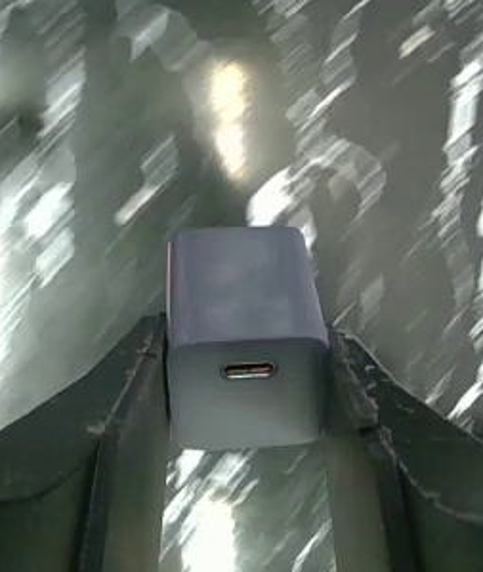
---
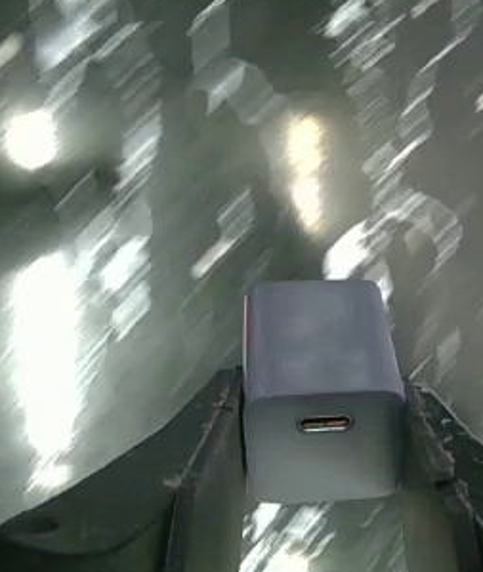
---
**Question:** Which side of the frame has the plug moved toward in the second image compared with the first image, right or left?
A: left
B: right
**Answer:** B

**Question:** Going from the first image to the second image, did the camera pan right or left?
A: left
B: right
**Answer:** A

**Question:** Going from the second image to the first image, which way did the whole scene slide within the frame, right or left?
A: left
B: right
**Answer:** A

